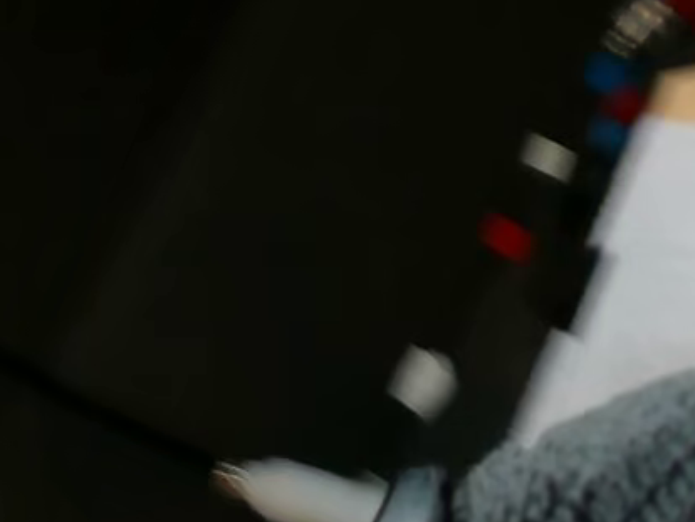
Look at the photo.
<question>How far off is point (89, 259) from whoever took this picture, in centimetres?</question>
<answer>119.8 cm</answer>
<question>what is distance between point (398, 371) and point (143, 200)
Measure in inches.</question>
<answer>15.2 in</answer>
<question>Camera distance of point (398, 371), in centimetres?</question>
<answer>132.7 cm</answer>
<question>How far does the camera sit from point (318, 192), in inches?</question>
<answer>50.2 in</answer>
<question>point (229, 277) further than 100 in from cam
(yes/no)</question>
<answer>no</answer>
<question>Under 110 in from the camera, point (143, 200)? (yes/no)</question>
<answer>yes</answer>
